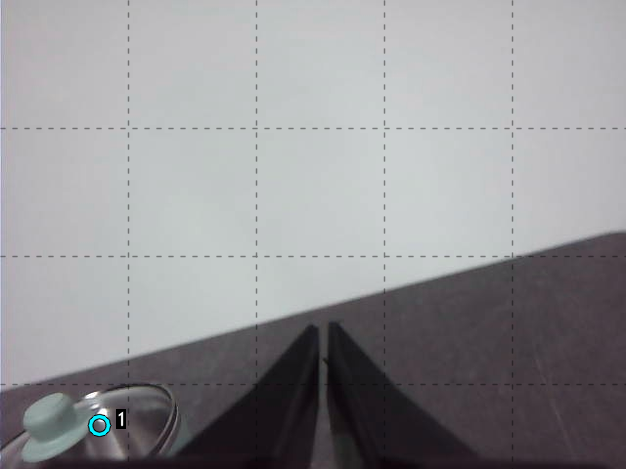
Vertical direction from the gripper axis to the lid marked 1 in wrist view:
Down
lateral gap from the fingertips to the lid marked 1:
Left 17.0 cm
